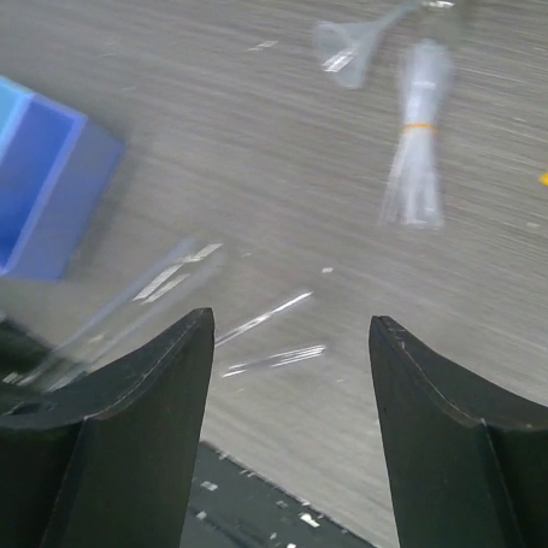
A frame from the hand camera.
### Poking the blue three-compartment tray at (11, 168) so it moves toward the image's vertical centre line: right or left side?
left

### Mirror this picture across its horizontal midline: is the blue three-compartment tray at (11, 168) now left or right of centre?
left

